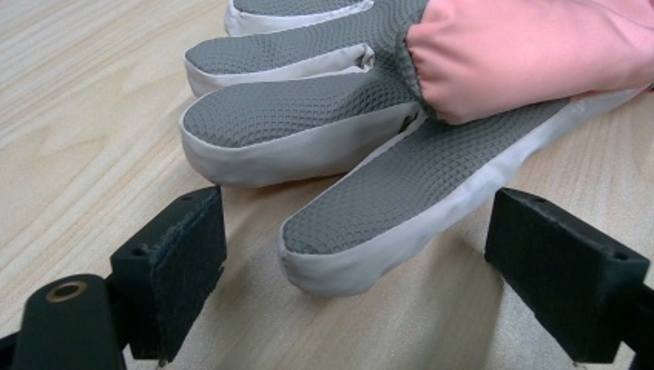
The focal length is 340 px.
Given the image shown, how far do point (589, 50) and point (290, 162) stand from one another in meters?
0.080

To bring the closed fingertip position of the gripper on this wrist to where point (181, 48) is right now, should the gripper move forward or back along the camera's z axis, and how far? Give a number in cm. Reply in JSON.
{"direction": "forward", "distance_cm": 3.3}

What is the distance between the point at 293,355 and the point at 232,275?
0.094 feet

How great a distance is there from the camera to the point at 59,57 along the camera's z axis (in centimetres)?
14.2

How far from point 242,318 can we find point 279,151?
4.8 centimetres

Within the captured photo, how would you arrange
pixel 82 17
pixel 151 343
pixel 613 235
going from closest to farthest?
pixel 151 343, pixel 613 235, pixel 82 17

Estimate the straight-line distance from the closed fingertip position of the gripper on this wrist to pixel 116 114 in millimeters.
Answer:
98

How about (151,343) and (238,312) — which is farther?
(238,312)

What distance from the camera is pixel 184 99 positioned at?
0.430ft

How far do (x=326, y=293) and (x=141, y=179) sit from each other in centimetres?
8.0

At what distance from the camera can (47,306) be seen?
2.04 inches

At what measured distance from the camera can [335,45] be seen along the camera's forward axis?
0.345ft

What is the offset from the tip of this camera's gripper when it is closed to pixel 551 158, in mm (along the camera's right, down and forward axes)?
(70, -16, 7)

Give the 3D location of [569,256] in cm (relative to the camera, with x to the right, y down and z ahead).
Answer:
(4.7, 1.4, 6.4)

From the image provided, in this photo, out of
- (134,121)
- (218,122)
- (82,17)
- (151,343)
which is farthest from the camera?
(82,17)

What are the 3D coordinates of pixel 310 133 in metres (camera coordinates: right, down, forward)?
(-0.004, -0.014, 0.090)

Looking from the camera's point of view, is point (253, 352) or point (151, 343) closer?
point (151, 343)

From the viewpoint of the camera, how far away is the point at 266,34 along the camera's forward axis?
0.110 meters

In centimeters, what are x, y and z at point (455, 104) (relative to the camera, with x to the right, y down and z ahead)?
(3.1, -1.9, 7.9)

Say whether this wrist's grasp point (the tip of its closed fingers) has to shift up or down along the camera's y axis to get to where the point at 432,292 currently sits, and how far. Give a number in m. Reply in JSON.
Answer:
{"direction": "down", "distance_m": 0.025}

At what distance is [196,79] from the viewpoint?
0.336 ft

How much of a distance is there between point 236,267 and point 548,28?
0.103 m

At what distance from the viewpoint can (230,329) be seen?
0.092m

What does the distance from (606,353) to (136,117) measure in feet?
0.494

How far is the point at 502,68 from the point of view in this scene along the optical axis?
7.6cm

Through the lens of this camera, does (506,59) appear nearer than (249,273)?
Yes

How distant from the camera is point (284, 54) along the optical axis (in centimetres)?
10.5
